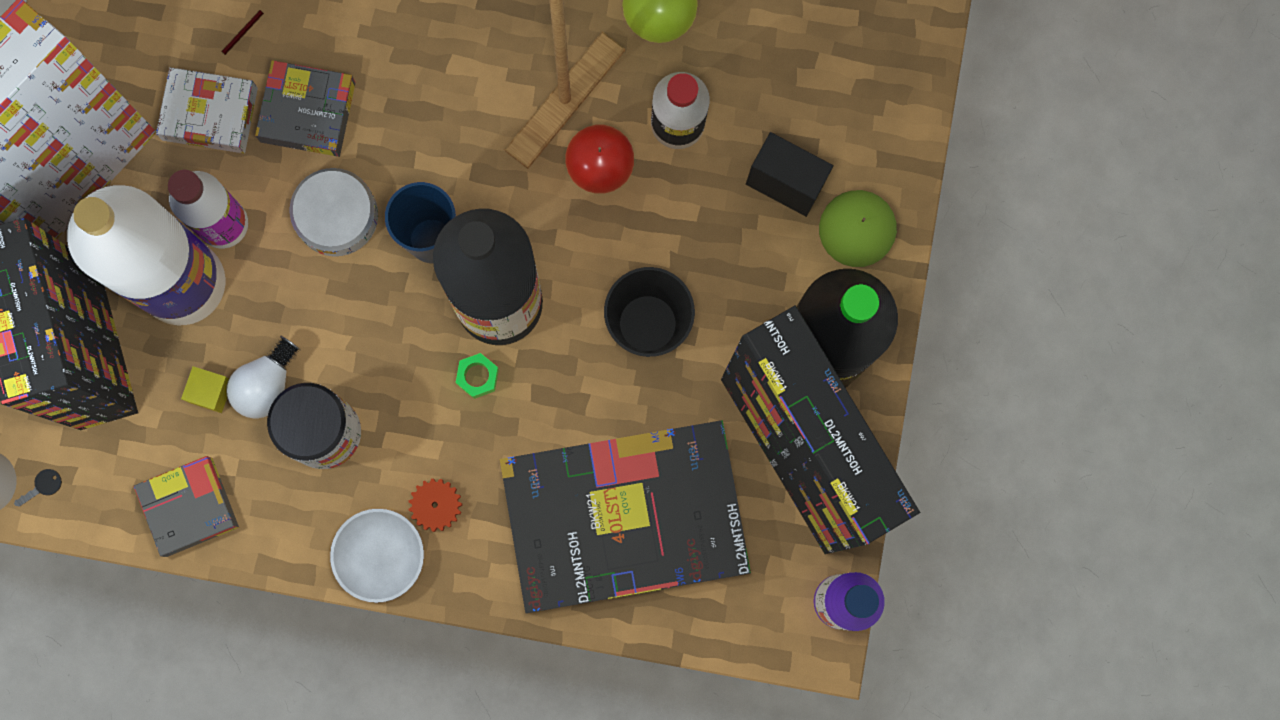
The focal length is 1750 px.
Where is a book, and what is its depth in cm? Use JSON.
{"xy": [624, 516], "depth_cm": 171.4}
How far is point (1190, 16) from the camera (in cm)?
262.8
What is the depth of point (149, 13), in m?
1.804
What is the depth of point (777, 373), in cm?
146.8
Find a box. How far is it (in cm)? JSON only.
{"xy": [815, 435], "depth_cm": 146.1}
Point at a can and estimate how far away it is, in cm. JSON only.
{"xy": [334, 212], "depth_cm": 174.3}
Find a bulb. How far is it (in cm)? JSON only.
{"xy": [260, 381], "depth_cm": 170.0}
